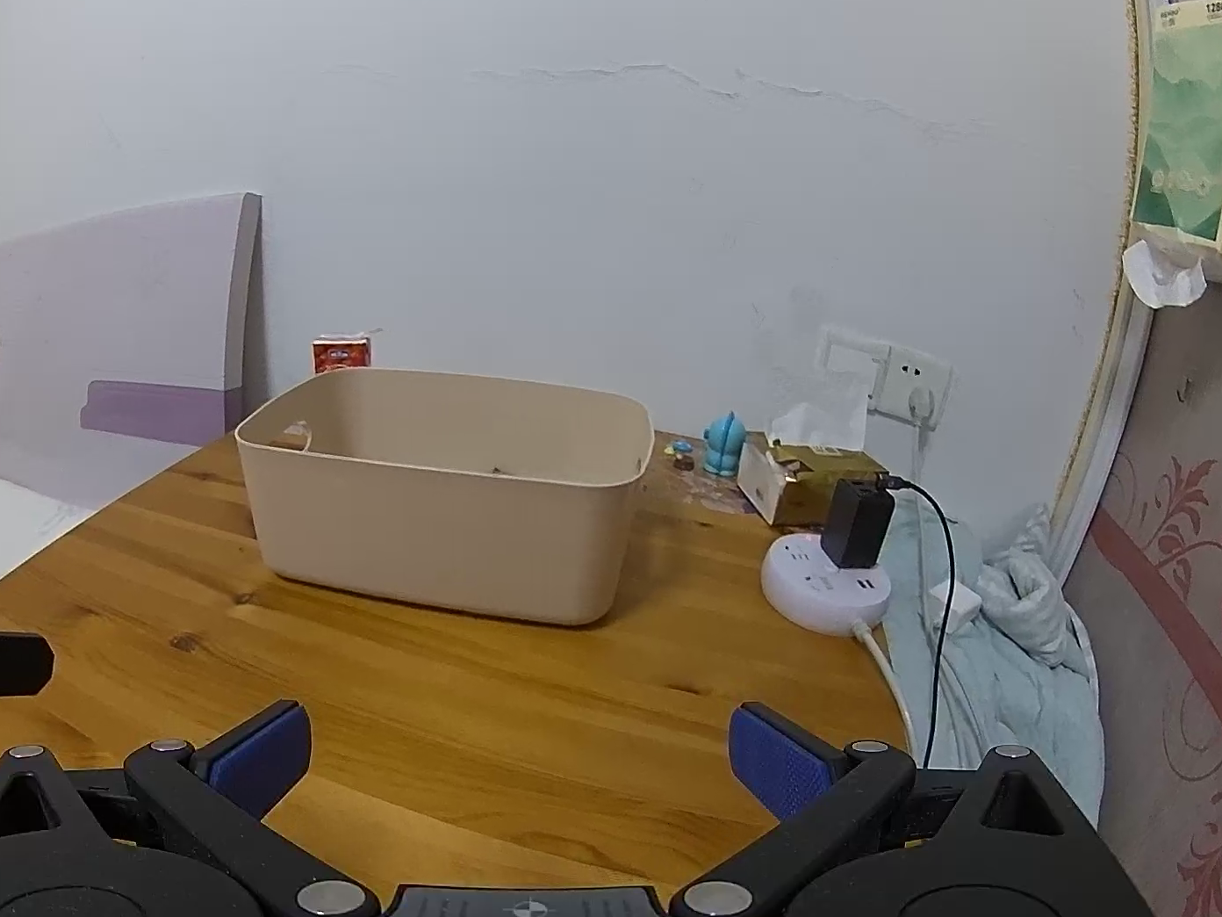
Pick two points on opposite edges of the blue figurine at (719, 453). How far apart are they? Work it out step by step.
True size ≈ 7.1 cm
Edges: (714, 475), (729, 413)
Size in the image = √((729 − 714)² + (475 − 413)²) = 64 px
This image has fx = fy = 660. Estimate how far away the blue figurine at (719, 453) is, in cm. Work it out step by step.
Depth = focal length × true size / size in the image = 660 × 7.1 / 64 = 73.2 cm
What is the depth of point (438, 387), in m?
0.574
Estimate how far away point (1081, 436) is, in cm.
62.1
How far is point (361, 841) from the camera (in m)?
0.301
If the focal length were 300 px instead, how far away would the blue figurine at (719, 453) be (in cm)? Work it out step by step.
Depth = focal length × true size / size in the image = 300 × 7.1 / 64 = 33.3 cm
